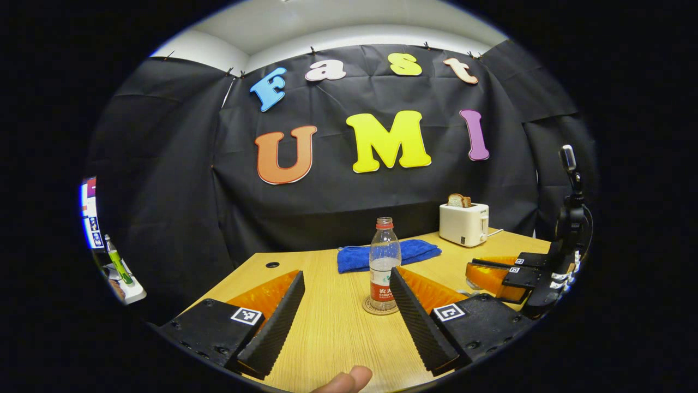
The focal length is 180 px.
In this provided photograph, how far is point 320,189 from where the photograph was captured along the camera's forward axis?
0.66 metres

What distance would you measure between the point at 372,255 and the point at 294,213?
1.536 ft

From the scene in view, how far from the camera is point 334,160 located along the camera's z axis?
660 mm

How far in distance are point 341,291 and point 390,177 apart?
490 millimetres

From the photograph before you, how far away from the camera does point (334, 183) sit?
0.66 metres

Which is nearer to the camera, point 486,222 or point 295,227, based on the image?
point 486,222

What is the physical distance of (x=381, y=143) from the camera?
0.65 meters

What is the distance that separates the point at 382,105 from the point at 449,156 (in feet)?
1.29

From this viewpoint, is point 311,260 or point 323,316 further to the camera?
point 311,260

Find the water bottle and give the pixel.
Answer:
[384, 262]

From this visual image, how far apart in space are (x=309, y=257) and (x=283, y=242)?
16.7cm

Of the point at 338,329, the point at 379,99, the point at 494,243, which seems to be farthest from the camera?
the point at 379,99

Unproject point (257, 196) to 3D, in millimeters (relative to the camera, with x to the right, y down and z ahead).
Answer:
(-383, -19, 665)

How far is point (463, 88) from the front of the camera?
23.94 inches

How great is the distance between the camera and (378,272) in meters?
0.25

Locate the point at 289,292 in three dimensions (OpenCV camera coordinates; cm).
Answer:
(-4.0, 7.1, 9.8)

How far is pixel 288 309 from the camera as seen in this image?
0.284 feet

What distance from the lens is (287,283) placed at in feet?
0.37
